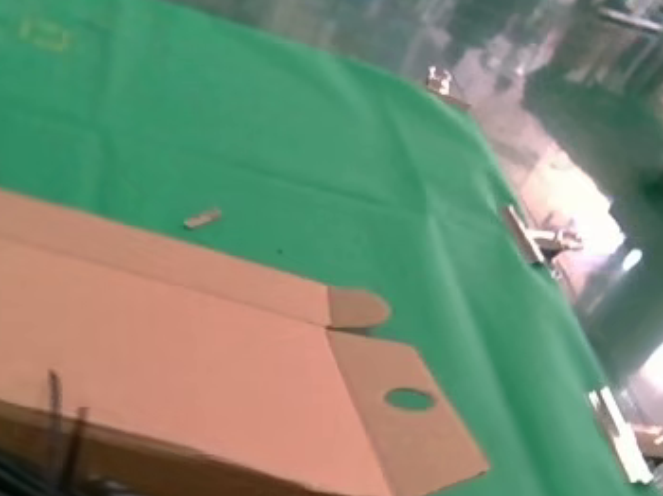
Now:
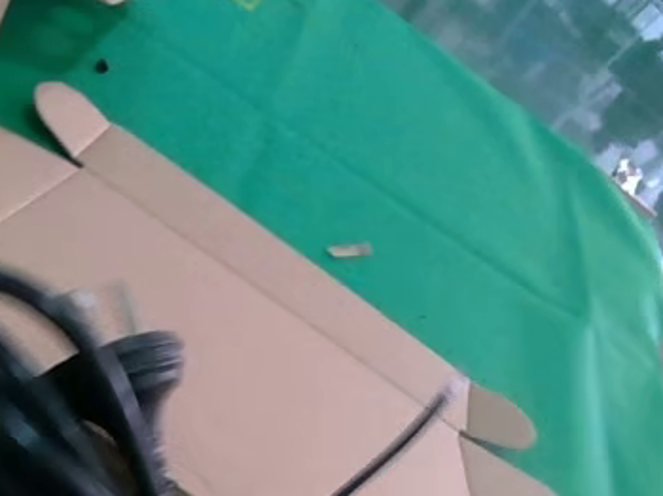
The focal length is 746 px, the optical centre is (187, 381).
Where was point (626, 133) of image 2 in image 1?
[474, 37]
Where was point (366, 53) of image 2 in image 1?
[175, 53]
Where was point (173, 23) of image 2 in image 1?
out of view
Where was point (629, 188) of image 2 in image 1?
[445, 90]
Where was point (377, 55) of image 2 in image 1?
[185, 51]
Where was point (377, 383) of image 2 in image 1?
[248, 312]
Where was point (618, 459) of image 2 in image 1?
[479, 311]
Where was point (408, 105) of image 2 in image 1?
[223, 83]
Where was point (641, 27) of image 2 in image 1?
out of view
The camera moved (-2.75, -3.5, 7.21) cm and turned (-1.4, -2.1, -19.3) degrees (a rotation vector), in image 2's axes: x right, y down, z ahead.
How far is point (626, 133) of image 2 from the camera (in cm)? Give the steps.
Match in image 1: (474, 37)
Lens distortion: small
Without the rotation = (474, 37) rotated by (1.4, 2.1, 19.3) degrees = (613, 131)
Disparity in x = 613 - 626 = -13 px
Pixels from centre = 613 - 187 = 426 px
Depth = (focal length * move right - pixels from centre * move ahead) / disparity = (746 * (-2.75) - 426 * 7.21) / (-13) = (-2051.5 - 3071.46) / (-13) = -5122.96 / (-13) = 394.1 cm
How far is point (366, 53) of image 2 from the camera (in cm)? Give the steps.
Match in image 1: (175, 53)
Lens distortion: small
Without the rotation = (175, 53) rotated by (1.4, 2.1, 19.3) degrees = (316, 50)
Disparity in x = 316 - 366 = -50 px
Pixels from centre = 316 - 187 = 129 px
Depth = (focal length * move right - pixels from centre * move ahead) / disparity = (746 * (-2.75) - 129 * 7.21) / (-50) = (-2051.5 - 930.09) / (-50) = -2981.59 / (-50) = 59.6 cm
